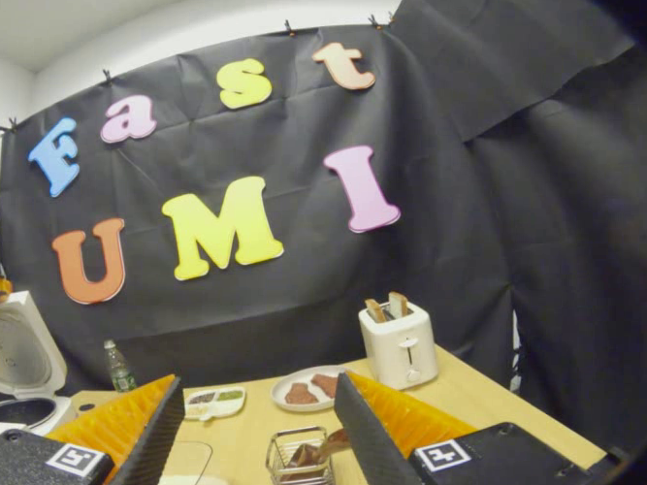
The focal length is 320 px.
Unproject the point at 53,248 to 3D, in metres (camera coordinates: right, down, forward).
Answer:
(-0.939, 0.010, 0.801)

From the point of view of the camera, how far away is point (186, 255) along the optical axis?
913 millimetres

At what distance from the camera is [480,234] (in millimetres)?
988

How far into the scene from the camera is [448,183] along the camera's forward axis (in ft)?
3.27

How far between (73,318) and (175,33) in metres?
1.50

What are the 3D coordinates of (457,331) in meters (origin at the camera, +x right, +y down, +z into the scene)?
(0.490, 0.337, 0.994)

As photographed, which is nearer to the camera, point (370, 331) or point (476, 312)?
point (370, 331)

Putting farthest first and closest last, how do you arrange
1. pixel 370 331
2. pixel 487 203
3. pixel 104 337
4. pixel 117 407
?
pixel 487 203
pixel 104 337
pixel 370 331
pixel 117 407

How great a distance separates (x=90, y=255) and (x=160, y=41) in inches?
46.06

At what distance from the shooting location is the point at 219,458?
394mm

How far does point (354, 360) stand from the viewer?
38.04 inches

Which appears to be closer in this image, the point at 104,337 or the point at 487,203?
the point at 104,337

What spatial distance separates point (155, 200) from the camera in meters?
0.91

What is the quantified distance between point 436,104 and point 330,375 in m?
1.07

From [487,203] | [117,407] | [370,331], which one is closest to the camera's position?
[117,407]

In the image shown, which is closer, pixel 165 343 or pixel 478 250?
pixel 165 343

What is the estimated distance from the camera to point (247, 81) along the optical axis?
39.04 inches

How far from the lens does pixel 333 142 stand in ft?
3.30

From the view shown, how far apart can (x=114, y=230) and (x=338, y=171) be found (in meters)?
0.77

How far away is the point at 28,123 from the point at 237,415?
1.53m

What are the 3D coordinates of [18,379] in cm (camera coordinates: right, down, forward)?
(-57.0, 30.5, 32.1)

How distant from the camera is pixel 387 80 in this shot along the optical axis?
100.2cm

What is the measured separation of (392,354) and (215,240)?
653mm
